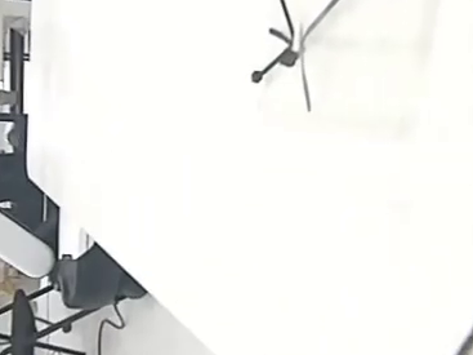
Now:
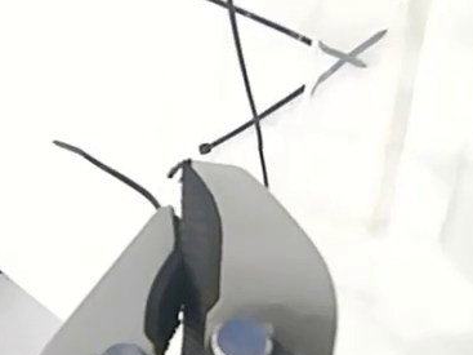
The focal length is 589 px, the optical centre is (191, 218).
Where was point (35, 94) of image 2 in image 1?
[138, 72]
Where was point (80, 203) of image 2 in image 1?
[165, 166]
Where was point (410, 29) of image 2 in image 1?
out of view
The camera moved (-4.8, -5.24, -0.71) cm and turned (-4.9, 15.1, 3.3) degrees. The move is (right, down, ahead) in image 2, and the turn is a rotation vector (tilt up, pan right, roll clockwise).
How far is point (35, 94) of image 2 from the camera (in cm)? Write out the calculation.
In image 1: (138, 72)
Lens distortion: small
Without the rotation = (138, 72) rotated by (4.9, -15.1, -3.3) degrees = (-41, 14)
Disparity in y = 14 - 94 = -80 px
Pixels from centre = 14 - 218 = -204 px
Depth = (focal length × move down - pixels from centre × move ahead) / disparity = (589 × (-5.24) - (-204) × (-0.71)) / (-80) = (-3086.36 - 144.84) / (-80) = -3231.2 / (-80) = 40.4 cm
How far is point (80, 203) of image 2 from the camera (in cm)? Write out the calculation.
In image 1: (165, 166)
Lens distortion: small
Without the rotation = (165, 166) rotated by (4.9, -15.1, -3.3) degrees = (-2, 117)
Disparity in y = 117 - 203 = -86 px
Pixels from centre = 117 - 218 = -101 px
Depth = (focal length × move down - pixels from centre × move ahead) / disparity = (589 × (-5.24) - (-101) × (-0.71)) / (-86) = (-3086.36 - 71.71) / (-86) = -3158.07 / (-86) = 36.7 cm
